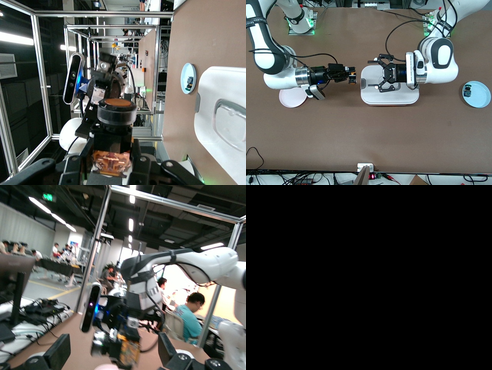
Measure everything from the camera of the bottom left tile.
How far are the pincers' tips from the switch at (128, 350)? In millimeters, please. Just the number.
161
